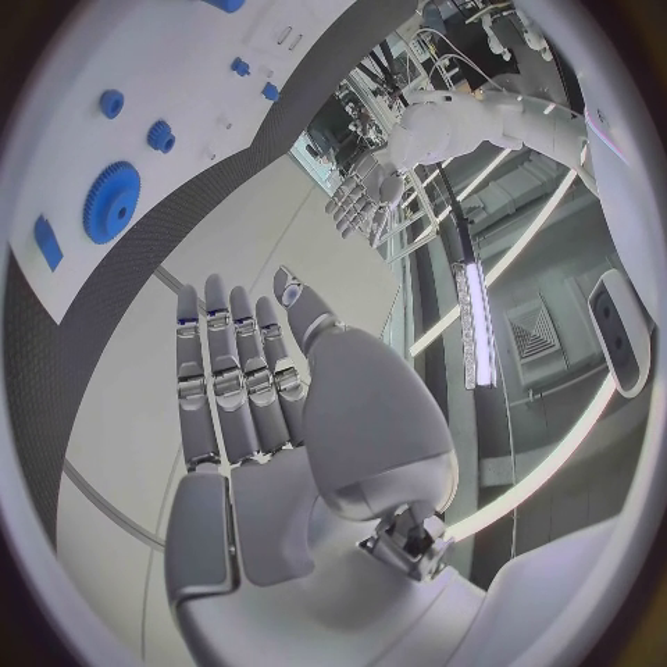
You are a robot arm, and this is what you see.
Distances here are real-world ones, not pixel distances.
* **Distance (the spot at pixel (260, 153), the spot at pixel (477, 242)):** 3.98 m
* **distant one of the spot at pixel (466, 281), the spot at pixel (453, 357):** the spot at pixel (453, 357)
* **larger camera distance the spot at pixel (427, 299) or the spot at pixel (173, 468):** the spot at pixel (427, 299)
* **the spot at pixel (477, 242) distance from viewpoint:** 2.76 m
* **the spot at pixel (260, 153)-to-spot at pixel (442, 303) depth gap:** 2.14 m
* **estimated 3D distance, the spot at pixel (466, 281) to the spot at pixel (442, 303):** 2.33 m
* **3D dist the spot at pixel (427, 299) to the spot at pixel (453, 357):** 0.92 m
